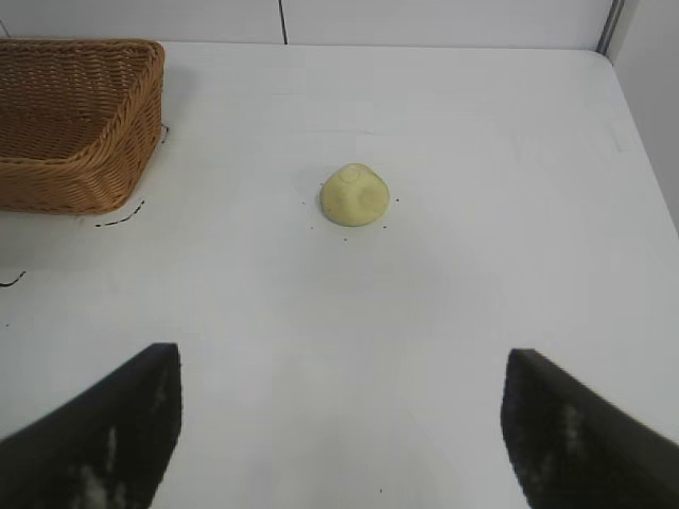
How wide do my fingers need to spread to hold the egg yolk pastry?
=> I'd say 5.7 cm.
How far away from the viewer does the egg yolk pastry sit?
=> I'd say 46.8 cm.
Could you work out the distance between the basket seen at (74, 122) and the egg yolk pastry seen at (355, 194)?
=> Looks like 33.3 cm.
